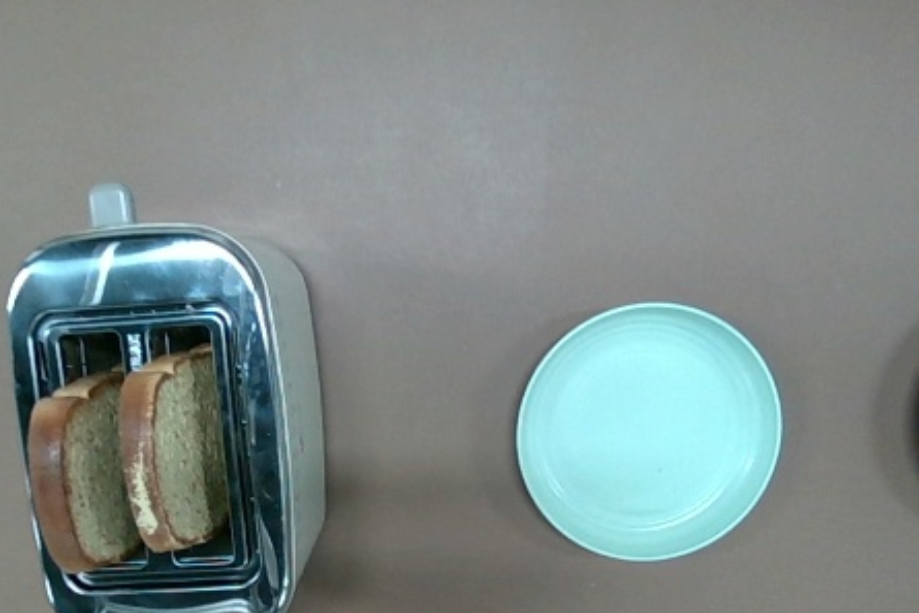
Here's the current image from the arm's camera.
(1) Suppose the plate seen at column 651, row 413 gets nudged to the left in the picture; would it end up more centred? Answer in JSON.
Solution: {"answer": "yes"}
(2) If the toaster were pushed directly away from the centre of the photo, which way would it move in the image, right or left? Answer in JSON.
Solution: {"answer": "left"}
(3) Of left or right, which half of the picture lacks the toaster? Answer in JSON.
Solution: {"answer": "right"}
